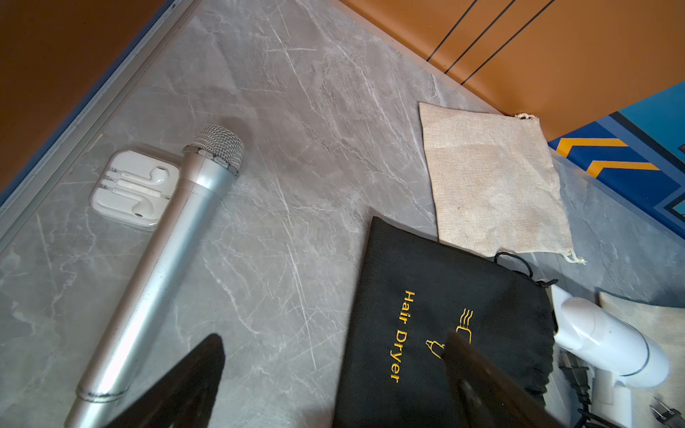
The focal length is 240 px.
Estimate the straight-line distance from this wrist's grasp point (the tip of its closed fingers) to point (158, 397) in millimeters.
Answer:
57

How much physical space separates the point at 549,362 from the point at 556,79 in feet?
1.21

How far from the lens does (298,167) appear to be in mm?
275

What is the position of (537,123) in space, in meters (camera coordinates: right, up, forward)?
(0.345, 0.139, 0.409)

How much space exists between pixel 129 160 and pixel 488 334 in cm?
41.5

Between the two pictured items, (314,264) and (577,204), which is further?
(577,204)

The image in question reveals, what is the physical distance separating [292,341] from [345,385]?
0.07 metres

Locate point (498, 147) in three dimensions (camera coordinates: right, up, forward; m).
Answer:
(0.258, 0.092, 0.377)

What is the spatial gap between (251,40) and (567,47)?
1.366 feet

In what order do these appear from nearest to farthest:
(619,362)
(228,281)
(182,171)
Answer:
1. (182,171)
2. (228,281)
3. (619,362)

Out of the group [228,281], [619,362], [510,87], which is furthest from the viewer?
[510,87]

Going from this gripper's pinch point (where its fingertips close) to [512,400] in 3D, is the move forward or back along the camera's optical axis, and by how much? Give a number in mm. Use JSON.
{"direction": "back", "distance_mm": 33}

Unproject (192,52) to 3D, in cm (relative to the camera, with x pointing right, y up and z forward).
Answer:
(-15.8, 16.4, 26.7)

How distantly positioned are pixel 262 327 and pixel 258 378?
41mm

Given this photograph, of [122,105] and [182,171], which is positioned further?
[122,105]

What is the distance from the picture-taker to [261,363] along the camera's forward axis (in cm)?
22.4

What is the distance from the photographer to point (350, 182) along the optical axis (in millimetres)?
291

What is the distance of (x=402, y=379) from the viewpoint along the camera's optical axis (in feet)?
0.83

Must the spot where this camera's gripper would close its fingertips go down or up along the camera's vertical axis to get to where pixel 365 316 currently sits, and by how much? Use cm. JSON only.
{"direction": "down", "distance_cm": 5.4}

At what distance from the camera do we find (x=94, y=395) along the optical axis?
16.6 cm

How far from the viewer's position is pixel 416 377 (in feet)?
0.85

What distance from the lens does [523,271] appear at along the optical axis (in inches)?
13.58

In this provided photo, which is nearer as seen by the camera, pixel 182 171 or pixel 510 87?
pixel 182 171

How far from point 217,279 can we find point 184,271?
2.8cm

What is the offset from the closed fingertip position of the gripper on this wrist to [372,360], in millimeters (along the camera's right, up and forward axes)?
(38, -95, 153)

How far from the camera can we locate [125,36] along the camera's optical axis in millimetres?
257

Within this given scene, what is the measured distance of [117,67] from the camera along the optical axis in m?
0.26
